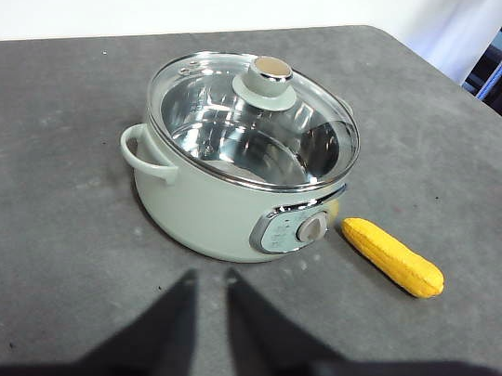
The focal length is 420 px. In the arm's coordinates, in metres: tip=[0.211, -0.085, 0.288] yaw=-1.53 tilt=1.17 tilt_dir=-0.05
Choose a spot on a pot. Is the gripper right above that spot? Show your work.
Pot: at (194, 211)
Going straight down, the gripper lands: below the image
Gap right in the image ≈ 0.021 m
Gap up in the image ≈ 0.217 m
Image right, in the arm's axes = (cos(yaw), sin(yaw)) = (cos(-1.53), sin(-1.53)) = (0.041, -0.999)
Image up, in the arm's axes = (-sin(yaw), cos(yaw)) = (0.999, 0.041)
Move = gap right × image right + gap up × image up = 0.021 × (0.041, -0.999) + 0.217 × (0.999, 0.041) = (0.218, -0.012) m
New position = tip + move = (0.211, -0.085) + (0.218, -0.012) = (0.429, -0.097) m
Length of the move = √(0.218² + (-0.012)²) = 0.218 m
Lined up (within 0.02 m)? 0.218 ≥ 0.02, so no
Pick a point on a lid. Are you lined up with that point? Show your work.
Lid: at (214, 114)
Going straight down, the gripper lands: below the image
Gap right in the image ≈ 0.042 m
Gap up in the image ≈ 0.390 m
Image right, in the arm's axes = (cos(yaw), sin(yaw)) = (cos(-1.53), sin(-1.53)) = (0.041, -0.999)
Image up, in the arm's axes = (-sin(yaw), cos(yaw)) = (0.999, 0.041)
Move = gap right × image right + gap up × image up = 0.042 × (0.041, -0.999) + 0.390 × (0.999, 0.041) = (0.391, -0.026) m
New position = tip + move = (0.211, -0.085) + (0.391, -0.026) = (0.602, -0.111) m
Length of the move = √(0.391² + (-0.026)²) = 0.392 m
Lined up (within 0.02 m)? 0.392 ≥ 0.02, so no
